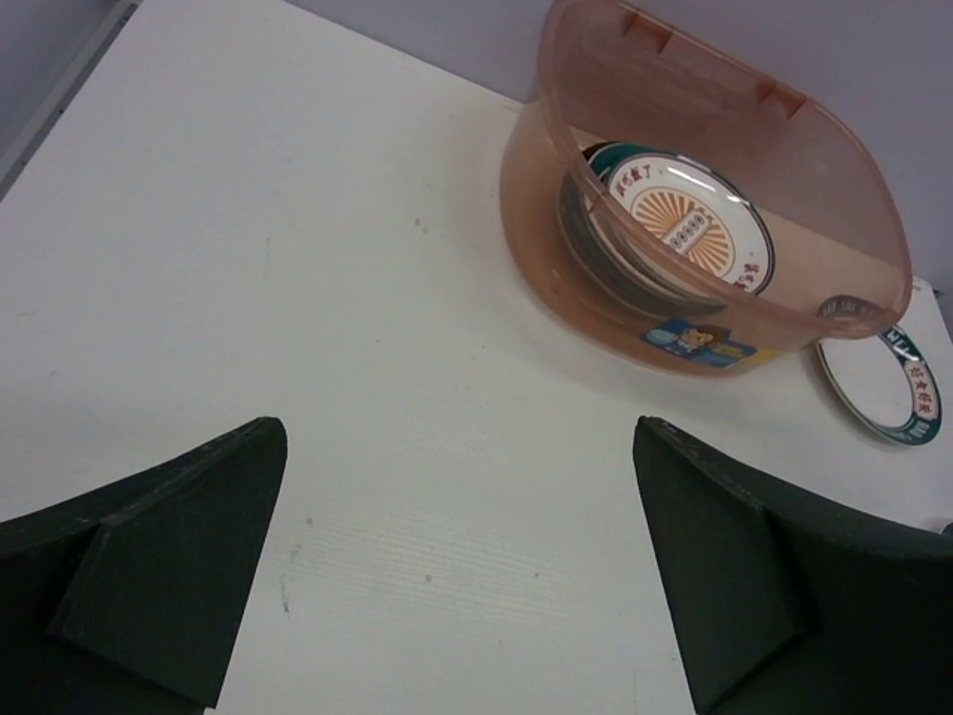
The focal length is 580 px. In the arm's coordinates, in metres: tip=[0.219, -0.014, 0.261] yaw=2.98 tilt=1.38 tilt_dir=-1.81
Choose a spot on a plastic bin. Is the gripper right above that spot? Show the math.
Plastic bin: pixel (626, 298)
Going straight down, the gripper lands at: (317, 572)
Gap right in the image ≈ 0.212 m
Gap up in the image ≈ 0.214 m
Image right, in the arm's axes = (cos(yaw), sin(yaw)) = (cos(2.98), sin(2.98)) = (-0.987, 0.161)
Image up, in the arm's axes = (-sin(yaw), cos(yaw)) = (-0.161, -0.987)
Move = gap right × image right + gap up × image up = 0.212 × (-0.987, 0.161) + 0.214 × (-0.161, -0.987) = (-0.244, -0.177) m
Goal = tip + move = (0.219, -0.014) + (-0.244, -0.177) = (-0.025, -0.191) m
Distance to move = √((-0.244)² + (-0.177)²) = 0.301 m
Lined up (within 0.02 m)? 0.301 ≥ 0.02, so no
